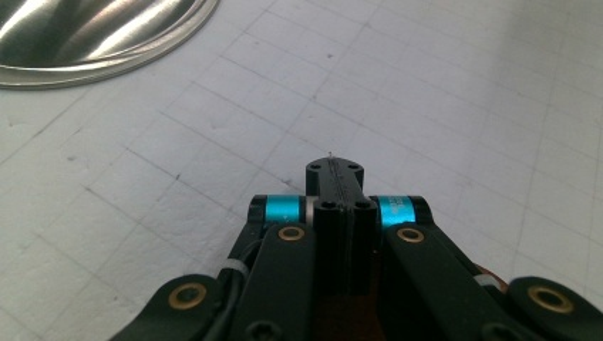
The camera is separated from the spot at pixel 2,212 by 10.2 centimeters.
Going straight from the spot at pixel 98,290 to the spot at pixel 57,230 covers 2.6 centimeters.
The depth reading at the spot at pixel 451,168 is 12.4 centimeters.
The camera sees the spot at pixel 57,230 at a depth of 10.1 centimeters.
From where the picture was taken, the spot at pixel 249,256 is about 6.7 centimeters away.
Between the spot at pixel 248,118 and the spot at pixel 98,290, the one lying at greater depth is the spot at pixel 248,118.
